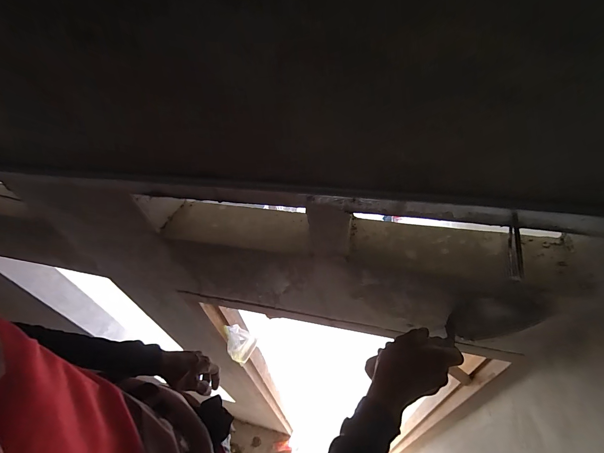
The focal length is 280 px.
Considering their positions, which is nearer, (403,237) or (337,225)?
(337,225)

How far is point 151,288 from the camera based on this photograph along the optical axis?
0.71 meters

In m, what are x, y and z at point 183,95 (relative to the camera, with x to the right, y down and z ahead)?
(-0.148, -0.164, 0.347)

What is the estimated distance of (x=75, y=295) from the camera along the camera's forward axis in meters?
1.18

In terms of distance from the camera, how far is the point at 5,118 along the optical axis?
467 mm

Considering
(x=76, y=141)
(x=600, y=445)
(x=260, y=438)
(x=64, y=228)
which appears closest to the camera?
(x=600, y=445)

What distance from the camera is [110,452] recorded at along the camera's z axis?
27.0 centimetres

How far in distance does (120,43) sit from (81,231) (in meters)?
0.47

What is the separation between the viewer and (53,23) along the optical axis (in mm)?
303

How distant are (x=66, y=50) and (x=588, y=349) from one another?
2.654 feet

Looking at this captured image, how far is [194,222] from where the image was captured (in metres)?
0.55

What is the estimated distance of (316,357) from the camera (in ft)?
7.26

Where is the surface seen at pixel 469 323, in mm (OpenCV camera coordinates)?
(263, 153, 433)

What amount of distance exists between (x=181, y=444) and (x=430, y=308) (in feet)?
1.38

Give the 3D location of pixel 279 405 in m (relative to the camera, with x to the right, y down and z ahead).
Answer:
(-0.127, 1.024, 1.580)

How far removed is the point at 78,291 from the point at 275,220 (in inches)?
45.88

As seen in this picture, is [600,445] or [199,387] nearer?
[600,445]

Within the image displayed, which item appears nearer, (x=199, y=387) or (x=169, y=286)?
(x=199, y=387)

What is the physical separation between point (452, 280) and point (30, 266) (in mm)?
1442

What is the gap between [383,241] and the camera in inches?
18.46

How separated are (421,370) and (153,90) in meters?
0.50

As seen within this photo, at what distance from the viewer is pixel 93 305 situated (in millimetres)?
1239

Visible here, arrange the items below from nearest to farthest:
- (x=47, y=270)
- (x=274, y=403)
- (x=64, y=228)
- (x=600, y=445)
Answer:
(x=600, y=445)
(x=64, y=228)
(x=47, y=270)
(x=274, y=403)
